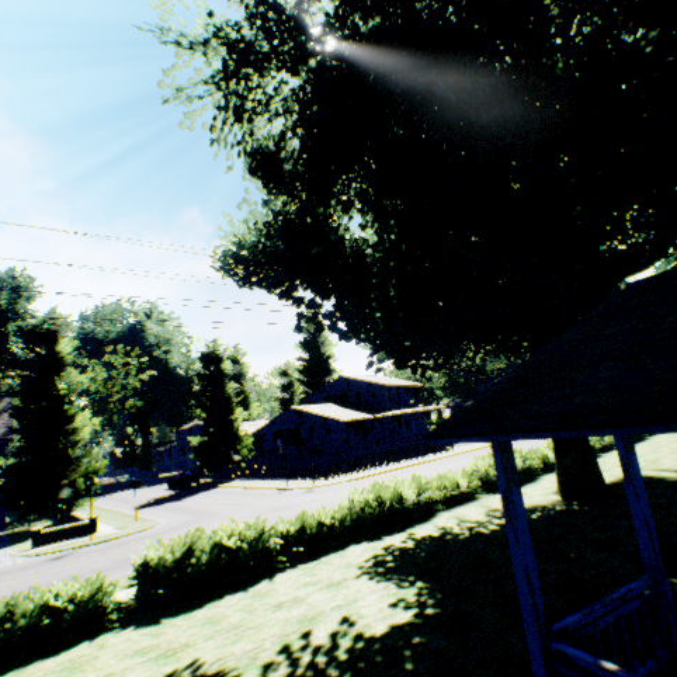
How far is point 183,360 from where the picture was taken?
79.9 meters

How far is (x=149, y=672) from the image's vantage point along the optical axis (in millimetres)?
8671

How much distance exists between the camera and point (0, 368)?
1950 inches

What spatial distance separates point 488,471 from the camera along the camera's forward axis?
68.5 ft

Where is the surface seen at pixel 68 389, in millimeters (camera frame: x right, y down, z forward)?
(-19659, 3755, 34937)

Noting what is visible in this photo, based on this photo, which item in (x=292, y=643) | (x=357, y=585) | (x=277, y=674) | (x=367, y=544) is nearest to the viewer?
(x=277, y=674)

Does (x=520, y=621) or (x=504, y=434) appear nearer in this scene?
(x=504, y=434)

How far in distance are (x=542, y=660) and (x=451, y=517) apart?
12.1 metres

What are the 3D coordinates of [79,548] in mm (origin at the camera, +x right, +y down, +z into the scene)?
(-12128, 9939, 22576)

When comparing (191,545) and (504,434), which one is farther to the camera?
(191,545)

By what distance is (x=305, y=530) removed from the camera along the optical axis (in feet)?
49.5

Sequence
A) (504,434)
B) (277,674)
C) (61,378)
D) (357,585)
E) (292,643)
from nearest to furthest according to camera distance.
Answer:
(504,434)
(277,674)
(292,643)
(357,585)
(61,378)

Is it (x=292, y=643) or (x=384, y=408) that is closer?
(x=292, y=643)

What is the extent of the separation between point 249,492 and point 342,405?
20721 millimetres

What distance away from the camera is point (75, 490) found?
33.2m

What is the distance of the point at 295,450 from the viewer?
4827 cm

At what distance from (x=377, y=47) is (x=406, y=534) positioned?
48.6 feet

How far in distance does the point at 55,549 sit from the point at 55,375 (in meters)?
14.9

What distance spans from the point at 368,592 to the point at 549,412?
8.27 metres

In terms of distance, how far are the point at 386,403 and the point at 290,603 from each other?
4527 centimetres

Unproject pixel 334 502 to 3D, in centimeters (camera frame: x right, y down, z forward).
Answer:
(-7, 870, 2414)

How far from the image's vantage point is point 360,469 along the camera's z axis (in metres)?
37.0

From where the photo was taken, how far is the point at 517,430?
437cm
